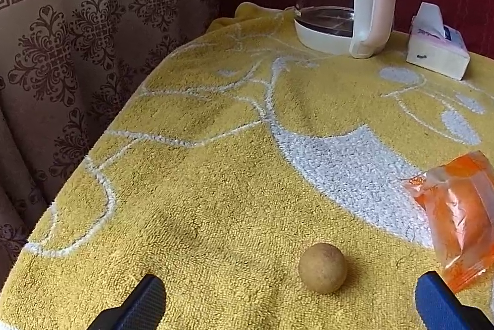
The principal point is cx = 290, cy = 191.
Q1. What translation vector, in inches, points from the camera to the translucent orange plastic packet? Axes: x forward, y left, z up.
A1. 6.5, -4.4, -0.7

